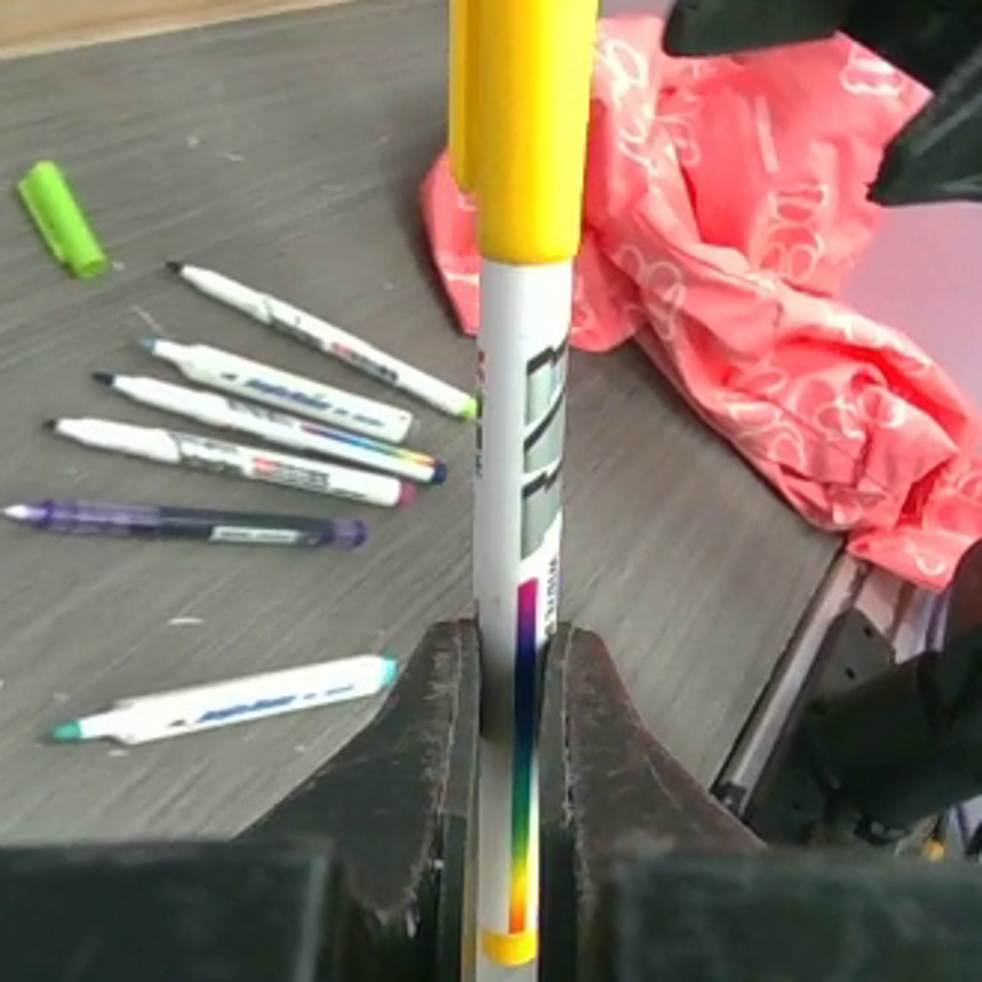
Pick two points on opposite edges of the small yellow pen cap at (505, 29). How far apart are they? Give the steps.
Physical size ≈ 1.4 cm
Endpoints: (451, 25), (594, 36)
Apparent size = √((594 − 451)² + (36 − 25)²) = 143 px
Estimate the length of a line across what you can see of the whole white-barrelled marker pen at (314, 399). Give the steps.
Physical size ≈ 10.3 cm
Endpoints: (142, 346), (409, 429)
Apparent size = √((409 − 142)² + (429 − 346)²) = 280 px
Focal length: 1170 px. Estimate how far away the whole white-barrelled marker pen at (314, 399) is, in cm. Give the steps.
Distance from the camera = focal length × physical size / apparent size = 1170 × 10.3 / 280 = 43.0 cm
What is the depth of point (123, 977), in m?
0.03
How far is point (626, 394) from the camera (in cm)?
57.8
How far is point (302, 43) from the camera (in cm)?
55.3
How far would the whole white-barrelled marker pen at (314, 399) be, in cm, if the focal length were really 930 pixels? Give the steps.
Distance from the camera = focal length × physical size / apparent size = 930 × 10.3 / 280 = 34.2 cm
